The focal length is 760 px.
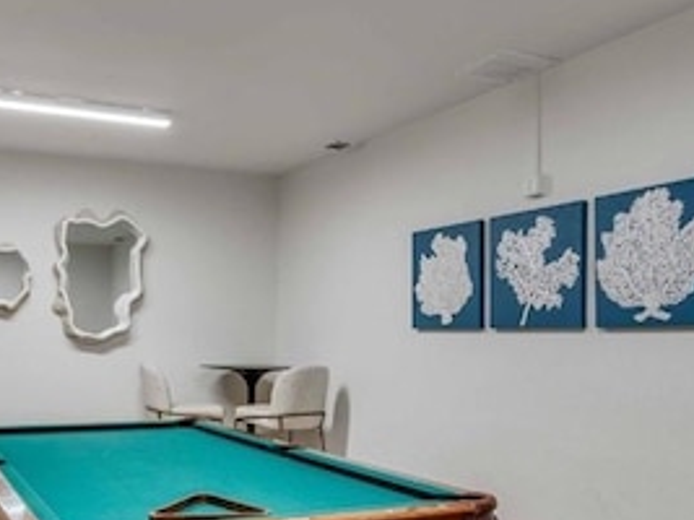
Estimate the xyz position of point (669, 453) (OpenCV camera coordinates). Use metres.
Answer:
(1.28, 0.80, 3.30)

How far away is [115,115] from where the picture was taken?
439cm

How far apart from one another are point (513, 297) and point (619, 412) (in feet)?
2.60

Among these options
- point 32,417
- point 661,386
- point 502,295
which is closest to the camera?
point 661,386

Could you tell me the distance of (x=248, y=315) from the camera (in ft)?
20.2

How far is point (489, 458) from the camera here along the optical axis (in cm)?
409

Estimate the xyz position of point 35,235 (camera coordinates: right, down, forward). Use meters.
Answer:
(-2.25, -0.18, 5.23)

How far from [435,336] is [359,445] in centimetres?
104

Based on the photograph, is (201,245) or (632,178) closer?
(632,178)

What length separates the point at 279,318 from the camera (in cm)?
623

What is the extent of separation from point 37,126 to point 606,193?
3257mm

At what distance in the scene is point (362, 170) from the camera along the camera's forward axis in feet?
17.7

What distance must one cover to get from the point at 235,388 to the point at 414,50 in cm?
307

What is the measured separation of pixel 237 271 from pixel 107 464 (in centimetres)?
348

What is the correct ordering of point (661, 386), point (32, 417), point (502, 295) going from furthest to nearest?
point (32, 417)
point (502, 295)
point (661, 386)

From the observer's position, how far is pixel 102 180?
555 cm

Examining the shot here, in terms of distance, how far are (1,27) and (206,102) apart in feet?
4.44

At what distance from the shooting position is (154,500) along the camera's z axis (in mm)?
2141

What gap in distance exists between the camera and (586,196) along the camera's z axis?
376 centimetres

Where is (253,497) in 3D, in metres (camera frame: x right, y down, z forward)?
(-0.29, 0.71, 2.21)

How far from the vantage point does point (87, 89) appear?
13.1ft

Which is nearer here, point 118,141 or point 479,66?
point 479,66

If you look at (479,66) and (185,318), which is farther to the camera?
(185,318)
